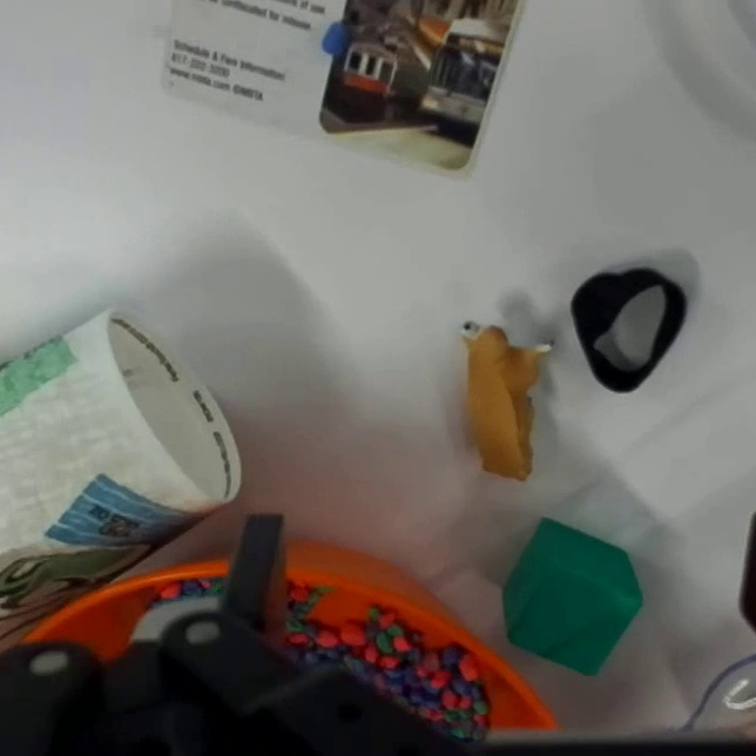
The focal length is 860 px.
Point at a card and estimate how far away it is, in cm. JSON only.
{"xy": [380, 86], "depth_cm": 22.5}
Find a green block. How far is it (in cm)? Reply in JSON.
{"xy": [573, 600], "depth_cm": 24.6}
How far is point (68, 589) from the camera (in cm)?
24.0
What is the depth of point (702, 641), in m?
0.280
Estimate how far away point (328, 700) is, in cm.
9.4
